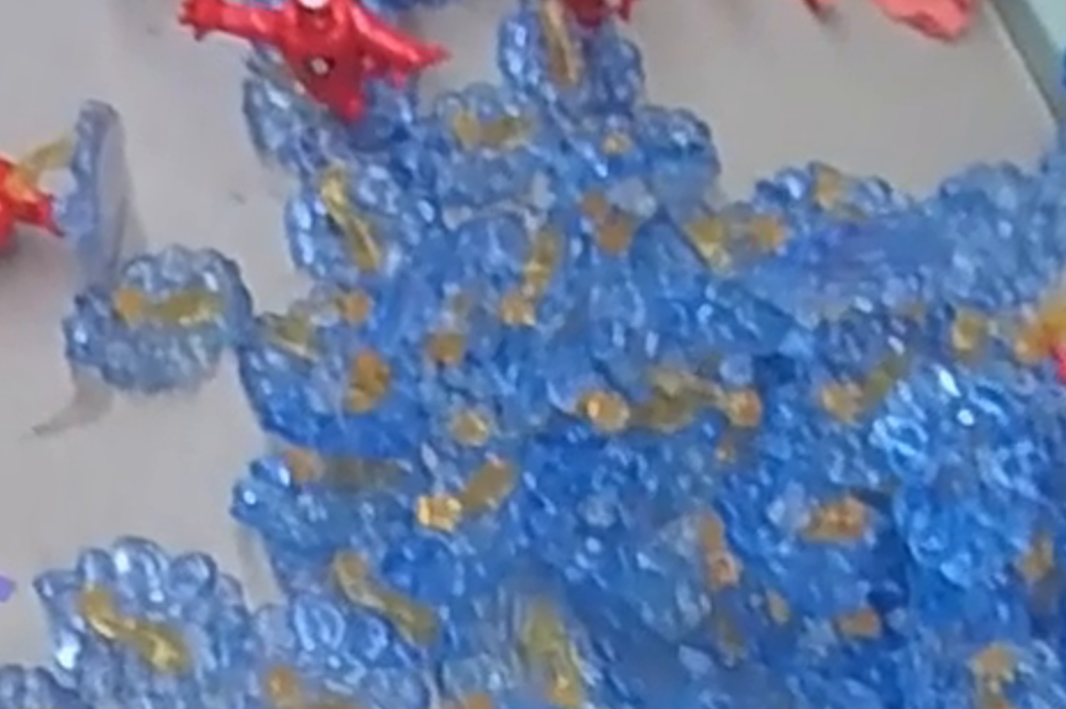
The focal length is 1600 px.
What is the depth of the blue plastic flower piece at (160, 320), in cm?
32.5
